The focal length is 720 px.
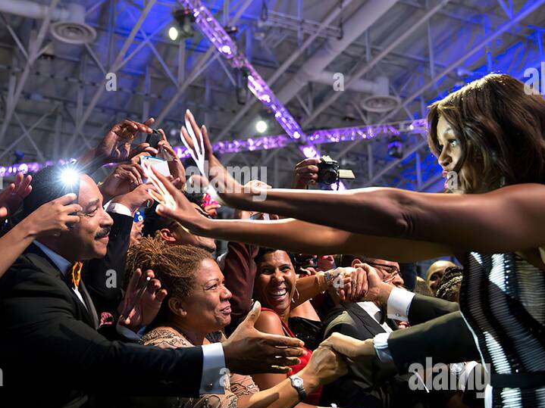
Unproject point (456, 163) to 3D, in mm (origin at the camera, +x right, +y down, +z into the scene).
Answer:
(421, -92, 1687)

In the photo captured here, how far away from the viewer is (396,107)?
11.7 metres

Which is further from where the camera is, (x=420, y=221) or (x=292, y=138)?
(x=292, y=138)

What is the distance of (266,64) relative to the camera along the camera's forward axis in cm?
1153

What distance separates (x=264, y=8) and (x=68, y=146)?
17.9 ft

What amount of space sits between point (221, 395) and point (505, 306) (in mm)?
855

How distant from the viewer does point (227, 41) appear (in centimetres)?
884

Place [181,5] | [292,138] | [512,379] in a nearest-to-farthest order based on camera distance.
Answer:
[512,379], [181,5], [292,138]

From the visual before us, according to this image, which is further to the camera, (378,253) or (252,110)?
(252,110)

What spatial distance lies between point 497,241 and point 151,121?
159cm

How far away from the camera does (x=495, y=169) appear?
1.60 m

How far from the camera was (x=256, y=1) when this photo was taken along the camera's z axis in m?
9.92

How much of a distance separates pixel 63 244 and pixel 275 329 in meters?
0.75

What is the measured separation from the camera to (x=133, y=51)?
1011 centimetres

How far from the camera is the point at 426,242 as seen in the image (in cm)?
158

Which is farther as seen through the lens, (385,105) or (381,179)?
(381,179)

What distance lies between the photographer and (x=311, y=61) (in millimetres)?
10463

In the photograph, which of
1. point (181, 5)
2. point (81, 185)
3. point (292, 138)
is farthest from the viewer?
point (292, 138)

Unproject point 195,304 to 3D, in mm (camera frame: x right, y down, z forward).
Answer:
(-259, 337, 2395)

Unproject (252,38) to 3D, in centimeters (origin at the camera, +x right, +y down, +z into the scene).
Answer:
(-30, -247, 1085)

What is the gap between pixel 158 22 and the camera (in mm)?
10384

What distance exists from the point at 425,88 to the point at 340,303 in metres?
8.48

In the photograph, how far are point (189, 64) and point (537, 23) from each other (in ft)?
17.3
